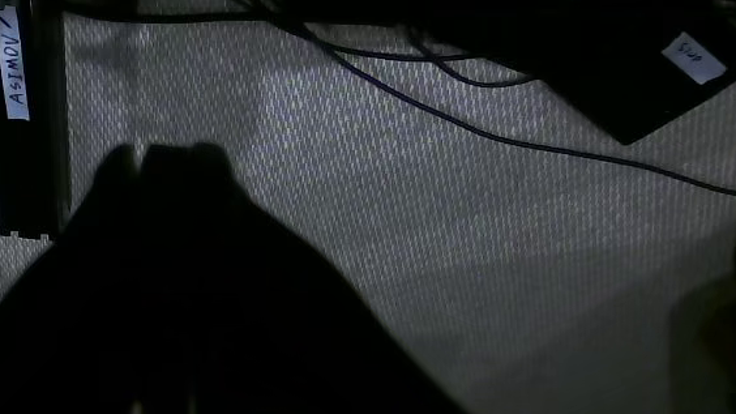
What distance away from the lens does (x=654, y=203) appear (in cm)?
66.7

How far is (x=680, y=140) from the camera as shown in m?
0.63

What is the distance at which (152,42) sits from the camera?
0.51 m

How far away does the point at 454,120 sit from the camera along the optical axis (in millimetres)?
588

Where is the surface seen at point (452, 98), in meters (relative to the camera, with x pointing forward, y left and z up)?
(0.574, -0.060, 0.082)

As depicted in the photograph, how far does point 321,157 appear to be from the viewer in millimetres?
590

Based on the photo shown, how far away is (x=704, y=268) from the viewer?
2.377 ft

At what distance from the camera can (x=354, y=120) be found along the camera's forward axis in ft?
1.88

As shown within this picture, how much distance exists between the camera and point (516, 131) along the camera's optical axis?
603 millimetres

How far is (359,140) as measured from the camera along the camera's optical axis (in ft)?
1.93

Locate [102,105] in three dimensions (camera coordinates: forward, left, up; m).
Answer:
(0.530, 0.205, 0.080)
